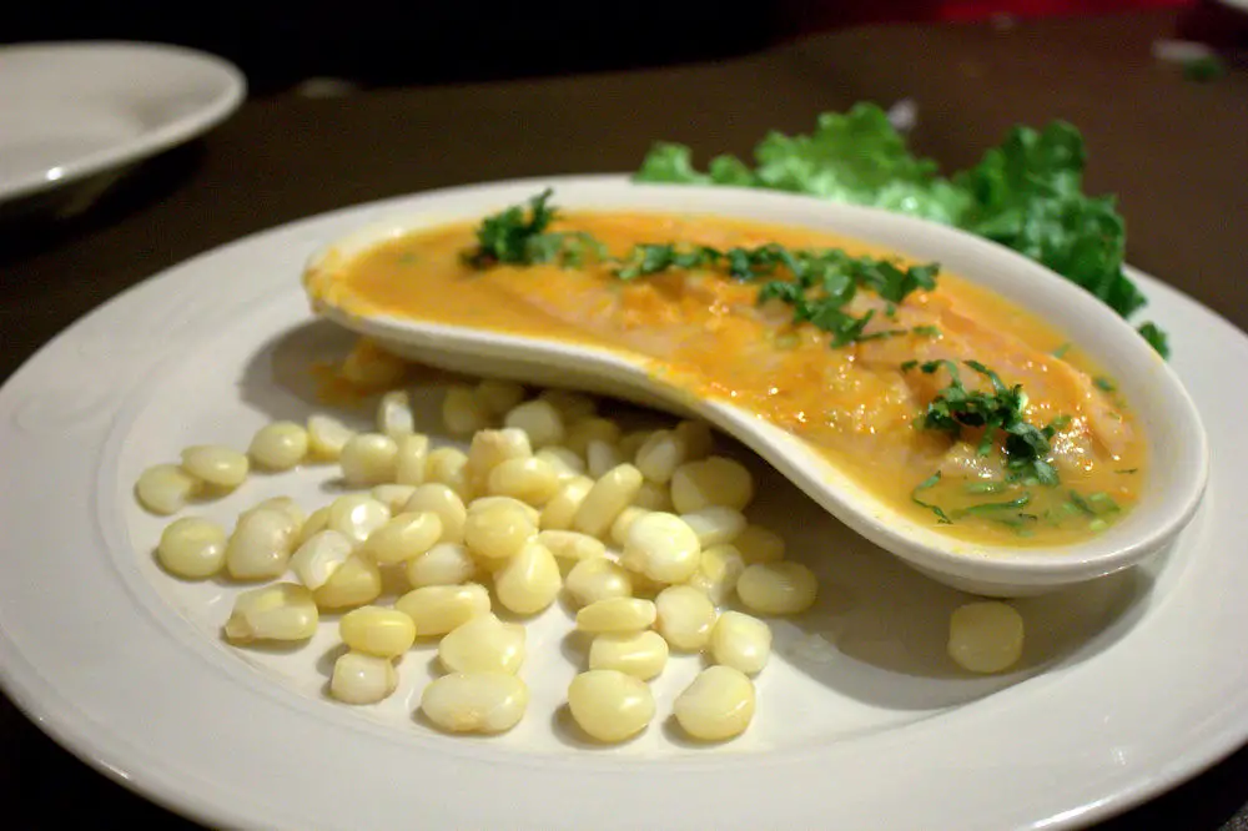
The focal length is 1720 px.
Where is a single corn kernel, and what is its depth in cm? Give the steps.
Location: (476, 701)
Edges: (421, 703), (528, 700)
Size in pixels = √((528 − 421)² + (703 − 700)²) = 107 px
Physical size ≈ 1.7 cm
Depth = focal length × physical size ÷ size in pixels = 1720 × 1.7 ÷ 107 = 27.3 cm
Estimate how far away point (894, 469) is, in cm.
30.4
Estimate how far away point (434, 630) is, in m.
0.294
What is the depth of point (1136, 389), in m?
0.322
